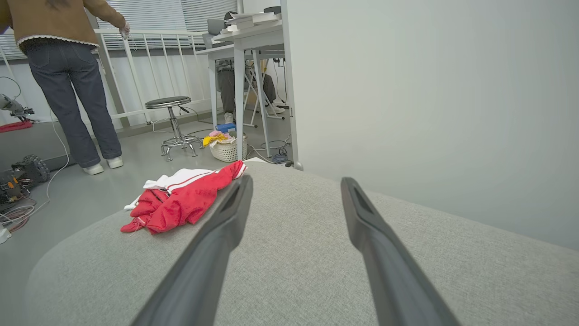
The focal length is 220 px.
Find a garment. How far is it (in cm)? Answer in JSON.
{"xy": [61, 59], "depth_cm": 126.1}
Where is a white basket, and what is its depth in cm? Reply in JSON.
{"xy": [224, 151], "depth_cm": 156.4}
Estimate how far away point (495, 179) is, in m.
0.461
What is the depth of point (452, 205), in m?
0.543
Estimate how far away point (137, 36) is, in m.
2.432
